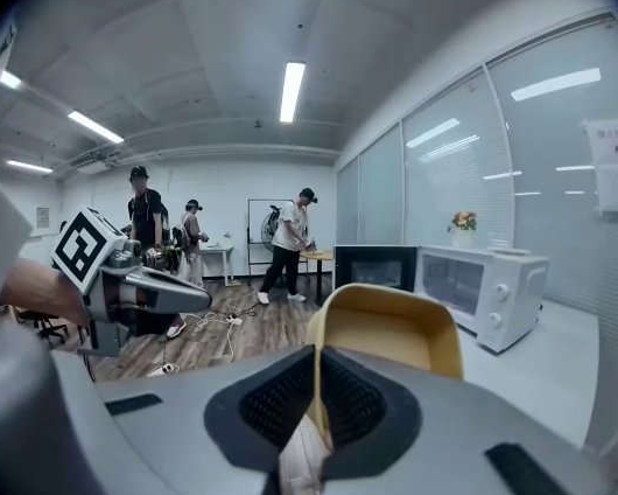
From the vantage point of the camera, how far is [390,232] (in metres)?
1.956

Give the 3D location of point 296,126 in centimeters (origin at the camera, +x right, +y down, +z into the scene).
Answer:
(-25.5, -228.8, 299.5)

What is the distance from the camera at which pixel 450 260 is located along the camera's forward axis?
505mm

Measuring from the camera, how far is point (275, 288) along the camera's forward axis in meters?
3.044

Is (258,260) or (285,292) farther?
(258,260)

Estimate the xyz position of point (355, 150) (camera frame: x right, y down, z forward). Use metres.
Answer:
(0.773, -1.693, 2.774)

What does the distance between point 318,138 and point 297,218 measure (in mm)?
2243

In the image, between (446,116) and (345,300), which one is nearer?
(345,300)

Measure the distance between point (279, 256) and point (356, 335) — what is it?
2.245 meters

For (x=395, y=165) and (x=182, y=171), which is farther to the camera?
(x=182, y=171)

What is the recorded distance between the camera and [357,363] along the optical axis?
8.1cm

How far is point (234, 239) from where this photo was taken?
3.462 m

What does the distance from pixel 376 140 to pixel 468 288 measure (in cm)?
242.1

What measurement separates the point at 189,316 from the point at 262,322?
97.9 cm

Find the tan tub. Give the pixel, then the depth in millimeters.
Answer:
(395, 326), 150 millimeters

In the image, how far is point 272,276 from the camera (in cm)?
243.2

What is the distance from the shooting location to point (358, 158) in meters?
2.680

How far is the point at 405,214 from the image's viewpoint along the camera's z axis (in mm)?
1692
